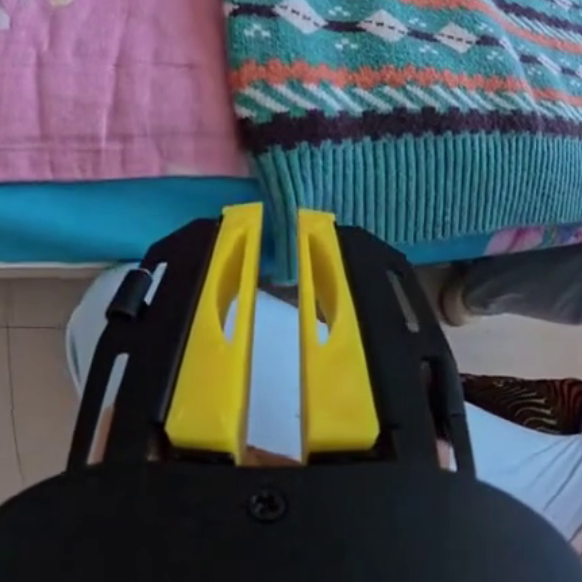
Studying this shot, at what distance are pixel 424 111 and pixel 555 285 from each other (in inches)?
23.17

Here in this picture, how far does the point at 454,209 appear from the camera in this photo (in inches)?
13.31

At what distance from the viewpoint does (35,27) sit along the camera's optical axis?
0.704 feet

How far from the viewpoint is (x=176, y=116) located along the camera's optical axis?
0.26 m

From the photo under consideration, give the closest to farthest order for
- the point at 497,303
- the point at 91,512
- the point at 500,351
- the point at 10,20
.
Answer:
the point at 91,512, the point at 10,20, the point at 497,303, the point at 500,351

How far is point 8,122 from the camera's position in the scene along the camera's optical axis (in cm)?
22.0

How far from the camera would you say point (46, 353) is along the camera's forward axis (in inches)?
31.81

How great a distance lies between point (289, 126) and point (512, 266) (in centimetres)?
71.9

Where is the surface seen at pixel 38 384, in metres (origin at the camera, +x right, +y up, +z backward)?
(-0.595, -0.250, -0.795)

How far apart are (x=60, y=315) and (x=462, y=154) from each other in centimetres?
89.6

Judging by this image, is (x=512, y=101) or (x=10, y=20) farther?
(x=512, y=101)

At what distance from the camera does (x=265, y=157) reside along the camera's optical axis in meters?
0.27

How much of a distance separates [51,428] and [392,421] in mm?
985

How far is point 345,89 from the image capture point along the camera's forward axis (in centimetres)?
28.0

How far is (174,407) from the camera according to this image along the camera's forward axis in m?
0.07

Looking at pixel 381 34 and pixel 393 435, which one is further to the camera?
pixel 381 34

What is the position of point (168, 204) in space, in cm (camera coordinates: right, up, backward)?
(-9.7, 6.5, -28.3)

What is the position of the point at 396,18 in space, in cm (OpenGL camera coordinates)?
(10.5, 25.4, -29.2)

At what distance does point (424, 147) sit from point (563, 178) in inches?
8.34

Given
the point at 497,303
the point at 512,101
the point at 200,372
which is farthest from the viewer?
the point at 497,303

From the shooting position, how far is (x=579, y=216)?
394 millimetres

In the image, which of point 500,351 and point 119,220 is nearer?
point 119,220

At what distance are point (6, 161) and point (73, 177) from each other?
5.8 cm
